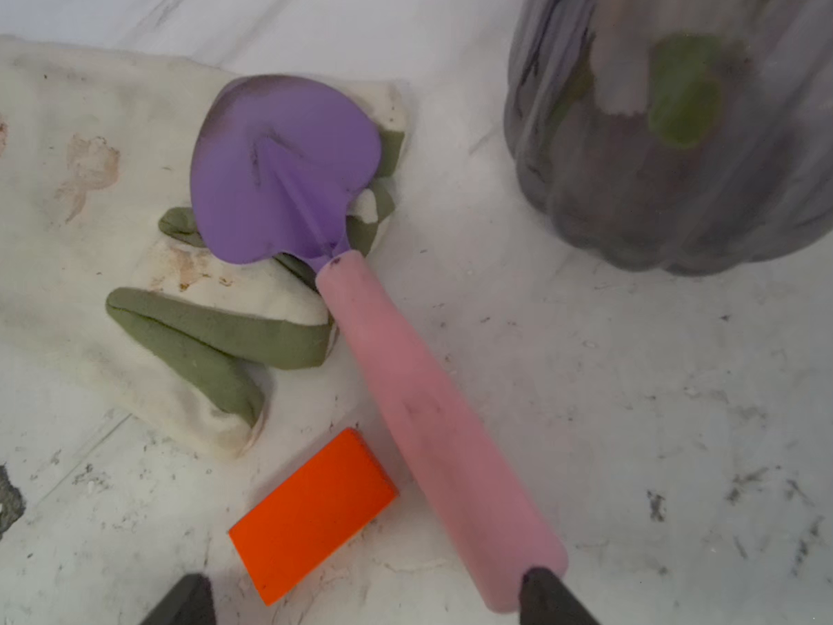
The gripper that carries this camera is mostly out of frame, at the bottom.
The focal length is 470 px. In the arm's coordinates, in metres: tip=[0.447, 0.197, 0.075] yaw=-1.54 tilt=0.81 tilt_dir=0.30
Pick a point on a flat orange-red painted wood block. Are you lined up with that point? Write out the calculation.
Flat orange-red painted wood block: pixel (312, 517)
Where the gripper would land if it went straight down: (404, 554)
Gap right in the picture ≈ -0.026 m
Gap up in the picture ≈ 0.010 m
Picture right, in the arm's axes = (cos(yaw), sin(yaw)) = (cos(-1.54), sin(-1.54)) = (0.031, -1.000)
Picture up, in the arm's axes = (-sin(yaw), cos(yaw)) = (1.000, 0.031)
Move = gap right · picture right + gap up · picture up = -0.026 · (0.031, -1.000) + 0.010 · (1.000, 0.031) = (0.009, 0.026) m
Target = tip + move = (0.447, 0.197) + (0.009, 0.026) = (0.456, 0.223) m
Distance to move = √(0.009² + 0.026²) = 0.028 m
Lined up (within 0.02 m)? 0.028 ≥ 0.02, so no
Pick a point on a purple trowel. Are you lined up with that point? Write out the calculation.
Purple trowel: pixel (438, 429)
Where the gripper would land if it went straight down: (404, 554)
Gap right in the picture ≈ 0.015 m
Gap up in the picture ≈ 0.033 m
Picture right, in the arm's axes = (cos(yaw), sin(yaw)) = (cos(-1.54), sin(-1.54)) = (0.031, -1.000)
Picture up, in the arm's axes = (-sin(yaw), cos(yaw)) = (1.000, 0.031)
Move = gap right · picture right + gap up · picture up = 0.015 · (0.031, -1.000) + 0.033 · (1.000, 0.031) = (0.033, -0.014) m
Target = tip + move = (0.447, 0.197) + (0.033, -0.014) = (0.480, 0.183) m
Distance to move = √(0.033² + (-0.014)²) = 0.036 m
Lined up (within 0.02 m)? 0.036 ≥ 0.02, so no
